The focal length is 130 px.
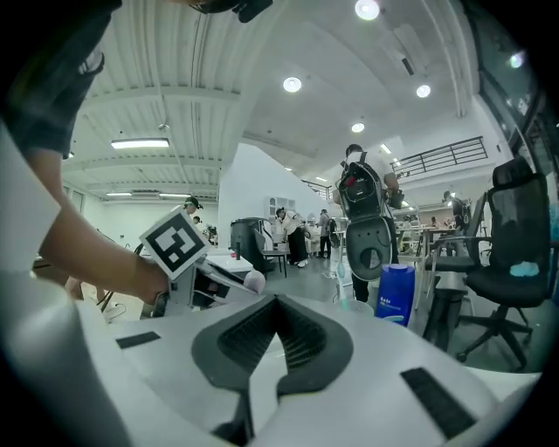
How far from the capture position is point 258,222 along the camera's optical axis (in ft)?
7.628

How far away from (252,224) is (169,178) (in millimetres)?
3301

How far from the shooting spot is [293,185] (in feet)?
13.814

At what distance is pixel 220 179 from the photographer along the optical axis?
255.7 centimetres

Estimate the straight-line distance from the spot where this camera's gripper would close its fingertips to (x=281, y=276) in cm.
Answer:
225.6

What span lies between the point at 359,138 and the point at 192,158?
6.699m

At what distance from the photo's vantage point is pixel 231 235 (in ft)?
8.079

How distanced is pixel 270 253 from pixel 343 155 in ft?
22.131

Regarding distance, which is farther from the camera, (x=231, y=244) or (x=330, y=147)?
(x=330, y=147)

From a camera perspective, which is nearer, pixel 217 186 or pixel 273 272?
pixel 273 272

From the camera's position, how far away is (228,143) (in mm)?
1969

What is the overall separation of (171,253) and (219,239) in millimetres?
2523

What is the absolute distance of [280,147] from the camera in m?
5.998

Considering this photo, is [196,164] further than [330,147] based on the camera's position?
No

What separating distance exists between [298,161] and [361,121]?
13.123ft

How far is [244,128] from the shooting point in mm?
1643

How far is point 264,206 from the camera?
3514mm

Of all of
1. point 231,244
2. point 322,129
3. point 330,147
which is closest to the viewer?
point 231,244

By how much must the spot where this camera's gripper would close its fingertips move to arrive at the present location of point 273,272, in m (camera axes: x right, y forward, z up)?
(-0.099, 2.325, -0.816)

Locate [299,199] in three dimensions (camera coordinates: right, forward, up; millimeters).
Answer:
(648, 4240, 910)

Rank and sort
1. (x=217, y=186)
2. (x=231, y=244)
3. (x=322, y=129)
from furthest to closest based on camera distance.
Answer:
(x=322, y=129) > (x=217, y=186) > (x=231, y=244)

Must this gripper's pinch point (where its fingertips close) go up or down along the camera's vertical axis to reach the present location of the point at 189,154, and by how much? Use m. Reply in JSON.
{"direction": "up", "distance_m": 1.662}

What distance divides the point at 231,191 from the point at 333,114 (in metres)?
4.854

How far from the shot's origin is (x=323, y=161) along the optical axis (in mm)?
7059

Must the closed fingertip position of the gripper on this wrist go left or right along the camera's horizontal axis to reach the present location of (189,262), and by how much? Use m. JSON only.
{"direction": "left", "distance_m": 0.105}

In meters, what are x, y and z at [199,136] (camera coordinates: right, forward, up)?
(-1.451, 1.906, 1.651)

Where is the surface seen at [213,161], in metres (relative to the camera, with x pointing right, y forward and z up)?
(-1.555, 2.740, 1.567)
